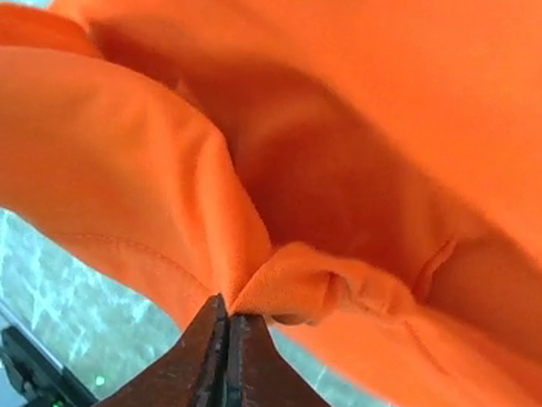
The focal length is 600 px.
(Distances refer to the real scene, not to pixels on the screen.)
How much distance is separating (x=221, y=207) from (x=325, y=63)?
69mm

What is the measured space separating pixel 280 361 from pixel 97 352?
36.0cm

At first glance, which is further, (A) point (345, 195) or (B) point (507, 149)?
(A) point (345, 195)

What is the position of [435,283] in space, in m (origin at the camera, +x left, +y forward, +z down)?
(-0.056, 0.207, 0.028)

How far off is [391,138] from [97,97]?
0.094 metres

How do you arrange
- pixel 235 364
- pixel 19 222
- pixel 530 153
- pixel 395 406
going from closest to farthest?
pixel 235 364
pixel 530 153
pixel 395 406
pixel 19 222

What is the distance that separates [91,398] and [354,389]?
27.8 cm

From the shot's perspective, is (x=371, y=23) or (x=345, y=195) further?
(x=345, y=195)

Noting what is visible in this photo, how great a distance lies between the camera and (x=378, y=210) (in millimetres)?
213

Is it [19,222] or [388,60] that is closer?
[388,60]

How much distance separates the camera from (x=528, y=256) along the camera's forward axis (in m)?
0.182

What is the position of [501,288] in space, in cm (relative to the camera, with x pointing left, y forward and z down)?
(-7.3, 19.3, 2.7)

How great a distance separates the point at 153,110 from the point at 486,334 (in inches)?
5.13

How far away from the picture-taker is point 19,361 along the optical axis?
0.511 metres

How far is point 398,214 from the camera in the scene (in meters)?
0.209

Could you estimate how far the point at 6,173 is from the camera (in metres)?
0.192

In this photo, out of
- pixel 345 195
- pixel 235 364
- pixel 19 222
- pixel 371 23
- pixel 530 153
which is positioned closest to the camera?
pixel 235 364

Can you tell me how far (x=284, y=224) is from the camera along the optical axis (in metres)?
0.238

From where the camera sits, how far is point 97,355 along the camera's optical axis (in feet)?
1.403

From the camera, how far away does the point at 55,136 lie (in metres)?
0.184

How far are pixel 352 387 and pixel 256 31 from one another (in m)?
0.153

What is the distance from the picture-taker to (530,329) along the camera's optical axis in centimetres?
19.1

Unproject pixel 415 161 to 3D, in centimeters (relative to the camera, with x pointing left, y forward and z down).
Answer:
(-4.7, 19.7, -1.3)
